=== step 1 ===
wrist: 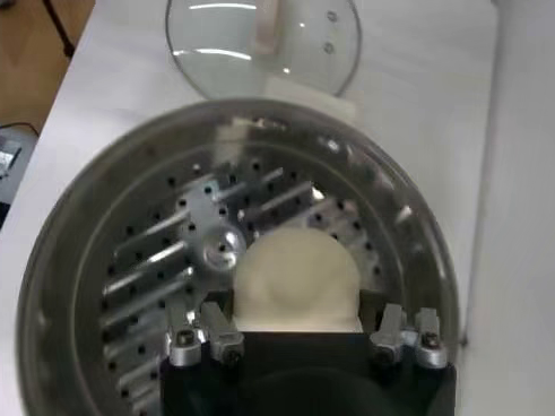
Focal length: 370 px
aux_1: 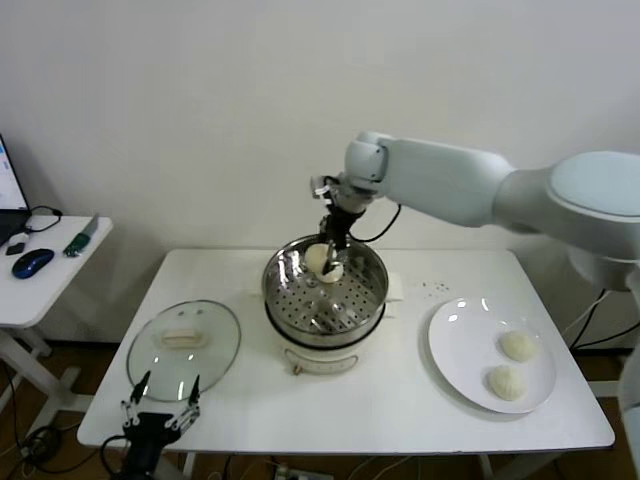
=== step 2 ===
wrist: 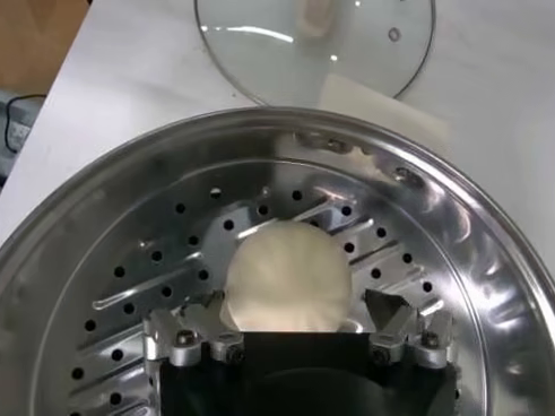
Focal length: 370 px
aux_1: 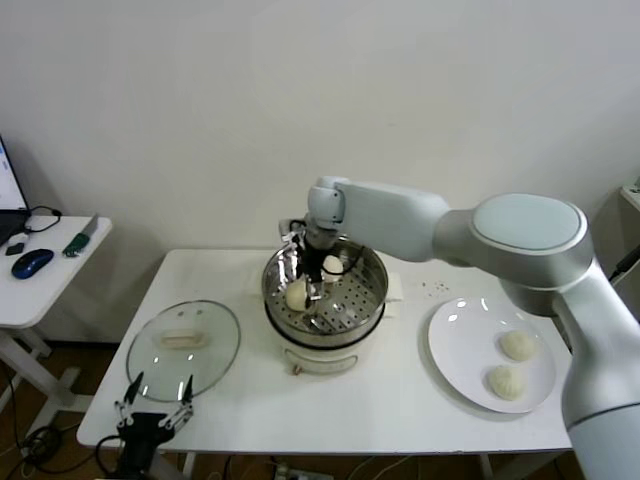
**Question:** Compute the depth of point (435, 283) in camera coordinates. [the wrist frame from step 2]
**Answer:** About 9.7 inches.

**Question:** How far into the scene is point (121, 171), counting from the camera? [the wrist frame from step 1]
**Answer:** About 11.2 inches.

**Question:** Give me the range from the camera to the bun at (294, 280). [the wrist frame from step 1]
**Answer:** About 8.2 inches.

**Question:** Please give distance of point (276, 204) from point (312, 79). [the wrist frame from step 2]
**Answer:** About 9.0 inches.

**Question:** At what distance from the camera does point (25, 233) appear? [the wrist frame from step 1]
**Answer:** About 17.5 inches.

